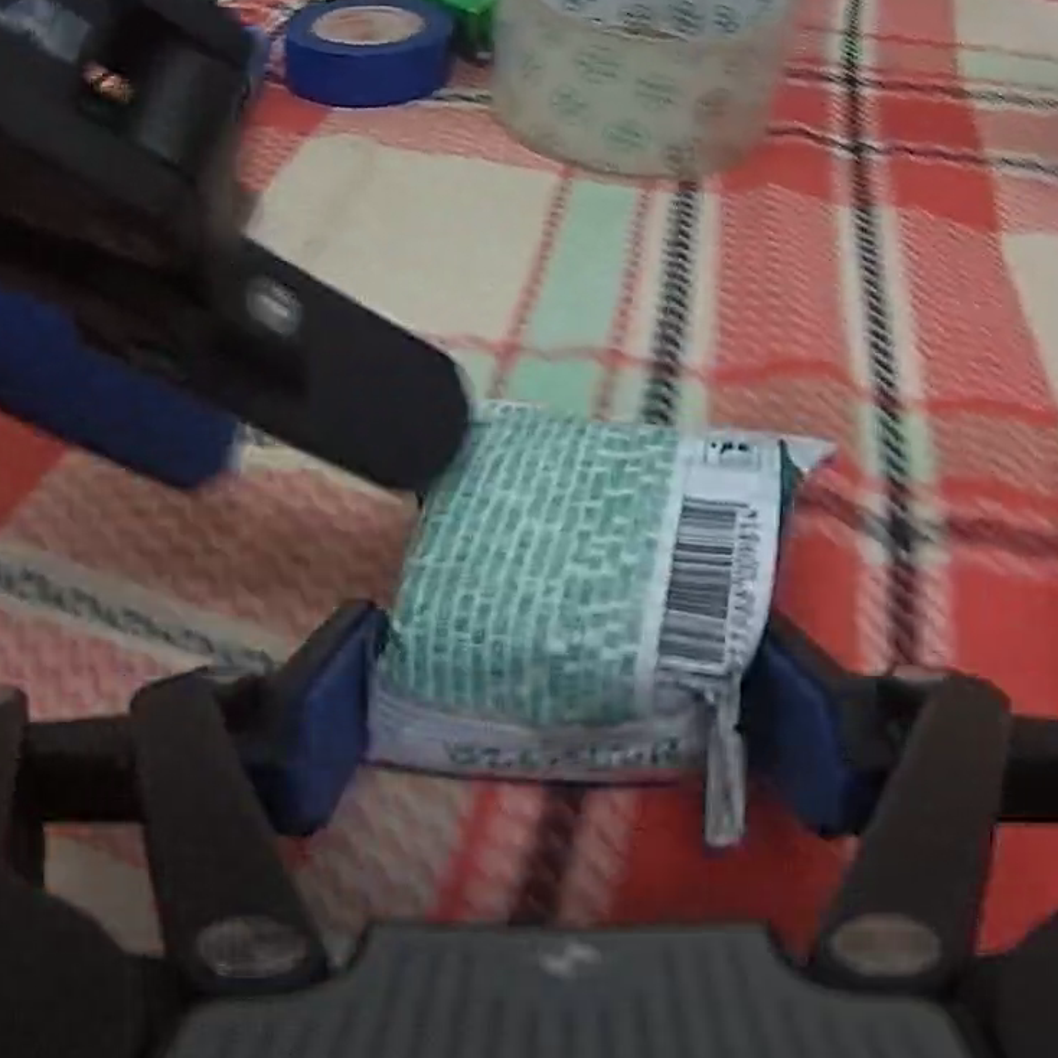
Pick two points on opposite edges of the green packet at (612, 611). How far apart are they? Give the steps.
Physical size ≈ 4.3 cm
Endpoints: (402, 569), (760, 642)
Apparent size = √((760 − 402)² + (642 − 569)²) = 365 px
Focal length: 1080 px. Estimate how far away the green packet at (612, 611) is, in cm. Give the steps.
Distance from the camera = focal length × physical size / apparent size = 1080 × 4.3 / 365 = 12.7 cm
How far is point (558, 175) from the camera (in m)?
0.287
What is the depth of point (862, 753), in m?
0.095
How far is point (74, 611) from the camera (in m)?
0.160
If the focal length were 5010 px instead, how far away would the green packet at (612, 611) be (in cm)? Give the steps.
Distance from the camera = focal length × physical size / apparent size = 5010 × 4.3 / 365 = 59.0 cm
